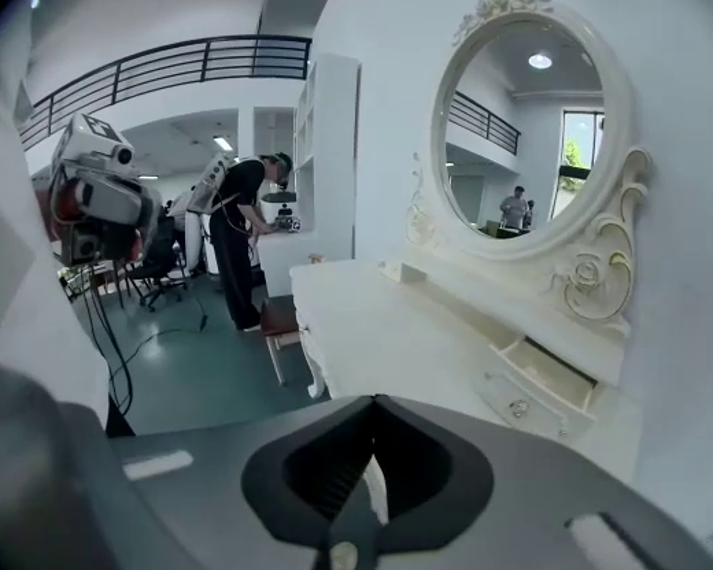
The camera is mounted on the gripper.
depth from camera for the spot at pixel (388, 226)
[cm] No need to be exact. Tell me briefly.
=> That's 93 centimetres.
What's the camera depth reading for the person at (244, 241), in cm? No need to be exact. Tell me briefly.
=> It's about 143 centimetres away.
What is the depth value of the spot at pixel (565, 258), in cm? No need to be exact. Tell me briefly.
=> About 28 centimetres from the camera.
